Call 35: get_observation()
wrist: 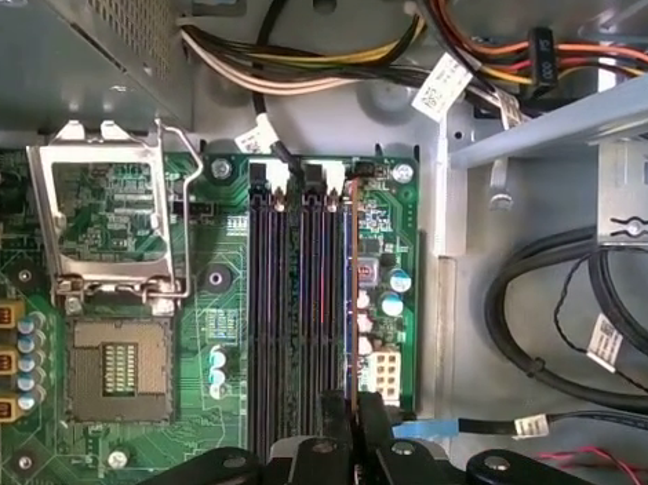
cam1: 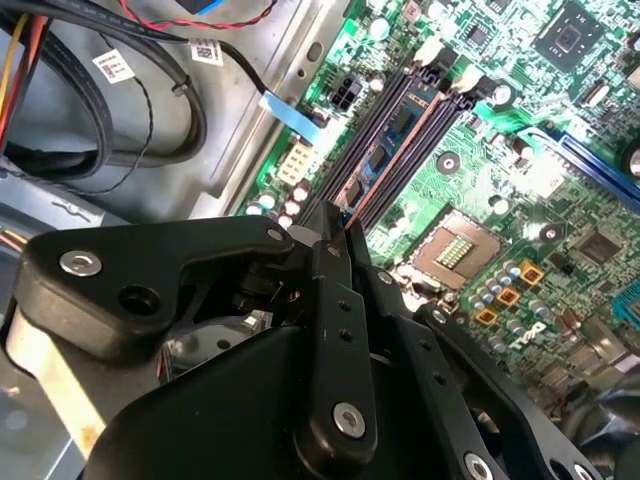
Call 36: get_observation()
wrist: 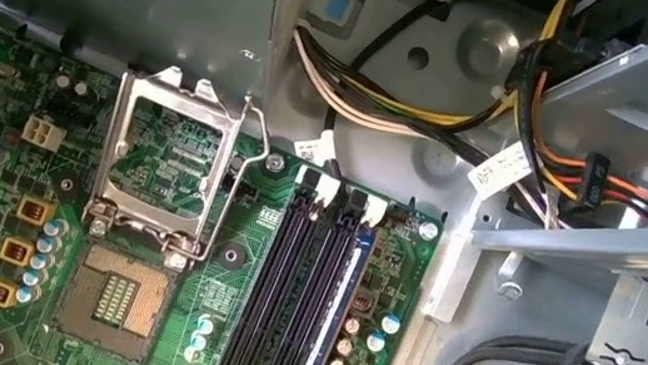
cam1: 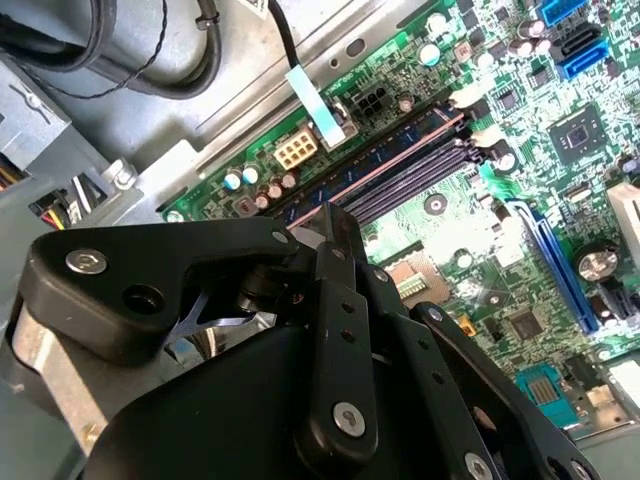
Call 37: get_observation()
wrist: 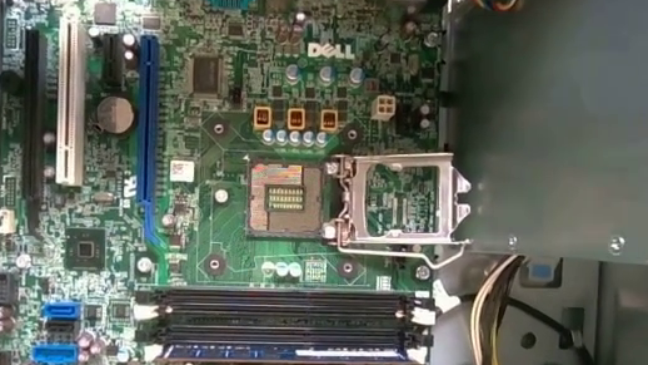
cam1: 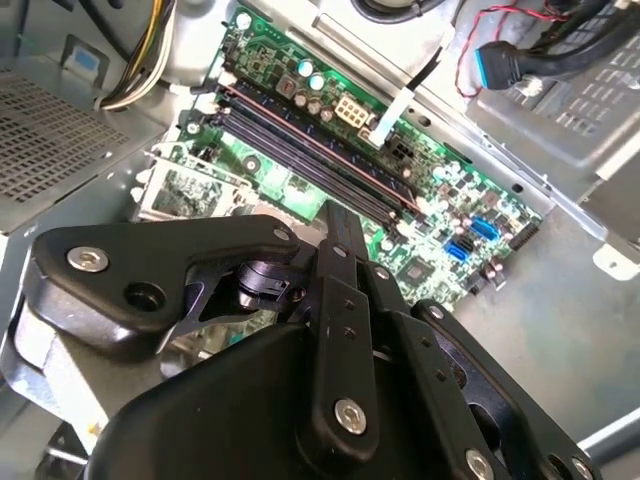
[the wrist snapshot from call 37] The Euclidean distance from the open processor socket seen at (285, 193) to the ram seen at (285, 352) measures 87 mm.
